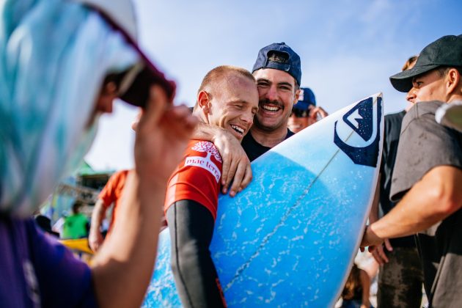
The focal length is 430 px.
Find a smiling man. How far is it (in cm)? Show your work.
Location: (268, 117)
Edges: (222, 191), (291, 48)
Size in pixels = √((291 − 222)² + (191 − 48)²) = 159 px
Real size ≈ 62.3 cm
Distance from the camera = focal length × real size ÷ size in pixels = 430 × 62.3 ÷ 159 = 168.5 cm
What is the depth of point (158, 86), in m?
0.779
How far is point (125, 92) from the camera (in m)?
0.770
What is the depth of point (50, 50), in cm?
70.5
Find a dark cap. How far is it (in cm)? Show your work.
Location: (281, 61)
Edges: (258, 53), (301, 67)
Size in pixels = √((301 − 258)² + (67 − 53)²) = 45 px
Real size ≈ 17.9 cm
Distance from the camera = focal length × real size ÷ size in pixels = 430 × 17.9 ÷ 45 = 171.0 cm
